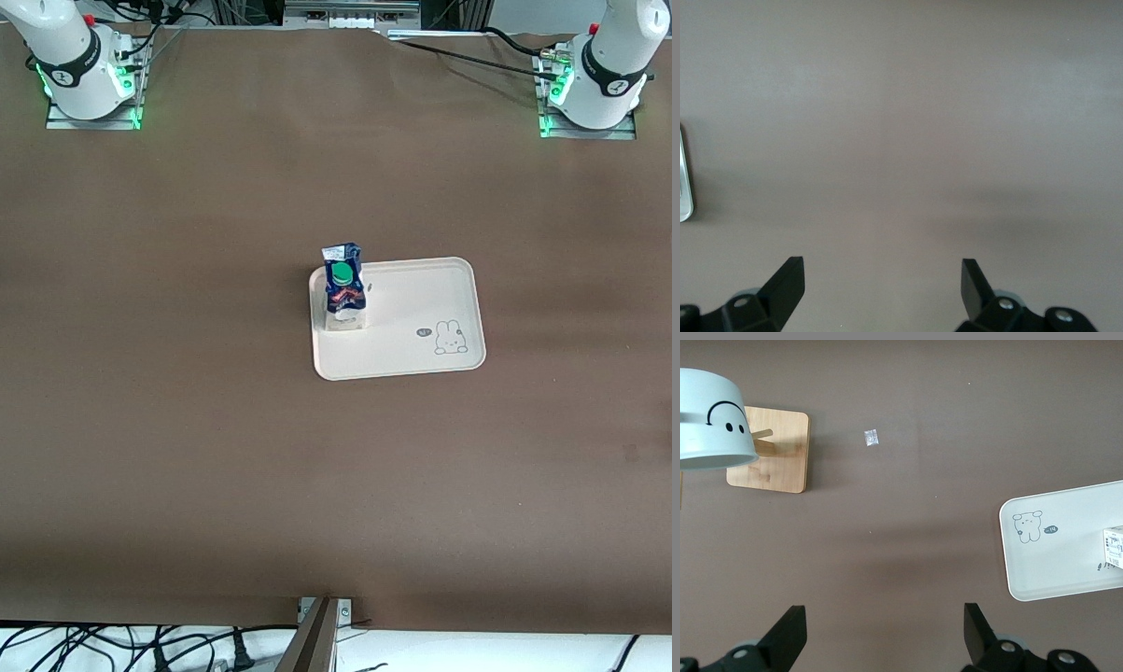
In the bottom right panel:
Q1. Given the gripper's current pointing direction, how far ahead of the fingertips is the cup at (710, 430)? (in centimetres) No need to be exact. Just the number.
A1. 11

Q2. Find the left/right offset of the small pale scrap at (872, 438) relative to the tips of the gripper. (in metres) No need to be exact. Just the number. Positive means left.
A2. 0.05

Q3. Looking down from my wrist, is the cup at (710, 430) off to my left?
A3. Yes.

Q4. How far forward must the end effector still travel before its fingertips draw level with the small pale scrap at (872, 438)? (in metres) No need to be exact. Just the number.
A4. 0.38

